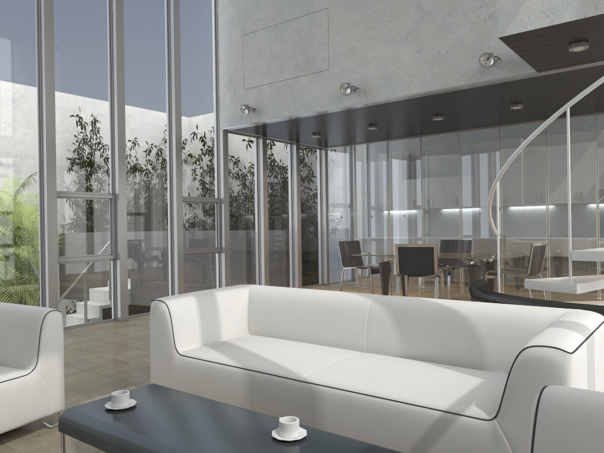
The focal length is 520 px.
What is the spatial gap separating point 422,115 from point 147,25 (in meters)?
3.97

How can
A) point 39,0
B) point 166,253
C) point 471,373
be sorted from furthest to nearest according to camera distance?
point 166,253 > point 39,0 > point 471,373

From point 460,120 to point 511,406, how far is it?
627 cm

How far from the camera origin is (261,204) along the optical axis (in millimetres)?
8825

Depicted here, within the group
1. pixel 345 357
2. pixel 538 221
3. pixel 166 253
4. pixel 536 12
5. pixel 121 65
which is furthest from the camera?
pixel 538 221

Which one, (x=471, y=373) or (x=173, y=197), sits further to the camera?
(x=173, y=197)

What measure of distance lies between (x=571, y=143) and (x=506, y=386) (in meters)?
6.57

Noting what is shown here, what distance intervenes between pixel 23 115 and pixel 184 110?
2.34 metres

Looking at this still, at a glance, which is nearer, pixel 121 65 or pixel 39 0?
pixel 39 0

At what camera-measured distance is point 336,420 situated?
8.52ft

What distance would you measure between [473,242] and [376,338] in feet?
18.9

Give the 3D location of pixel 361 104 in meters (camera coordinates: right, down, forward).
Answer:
(0.75, -1.53, 6.55)

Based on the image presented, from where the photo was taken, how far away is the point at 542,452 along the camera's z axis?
1.42 metres

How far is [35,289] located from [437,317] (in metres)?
4.76

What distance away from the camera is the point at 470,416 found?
7.26 feet

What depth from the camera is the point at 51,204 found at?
5937 mm

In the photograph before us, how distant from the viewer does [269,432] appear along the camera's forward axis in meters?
1.99

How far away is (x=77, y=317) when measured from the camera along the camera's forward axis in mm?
6293

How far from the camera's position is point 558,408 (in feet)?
4.67

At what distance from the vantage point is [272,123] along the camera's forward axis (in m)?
7.73

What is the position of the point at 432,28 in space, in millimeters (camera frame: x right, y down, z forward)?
(1491, -2259, 5970)

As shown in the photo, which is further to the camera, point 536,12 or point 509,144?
point 509,144

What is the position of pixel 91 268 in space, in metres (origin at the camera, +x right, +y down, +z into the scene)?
(-2.60, 0.52, 6.44)
